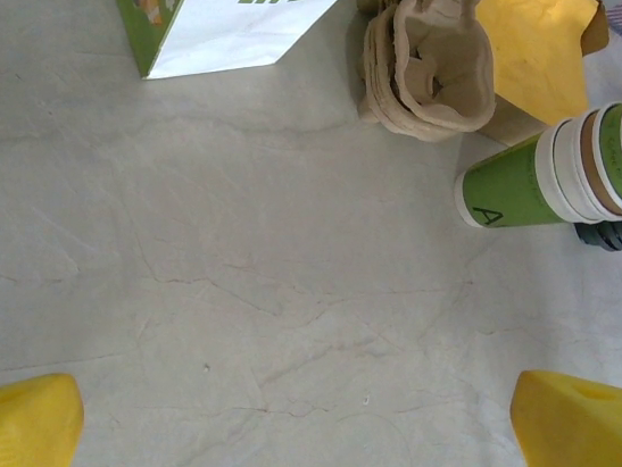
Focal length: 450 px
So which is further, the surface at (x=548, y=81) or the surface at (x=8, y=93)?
surface at (x=548, y=81)

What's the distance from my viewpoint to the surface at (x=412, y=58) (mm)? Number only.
387

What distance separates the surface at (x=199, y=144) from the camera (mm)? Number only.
321

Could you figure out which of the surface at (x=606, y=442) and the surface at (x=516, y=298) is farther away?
surface at (x=516, y=298)

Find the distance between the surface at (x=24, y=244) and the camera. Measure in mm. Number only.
257

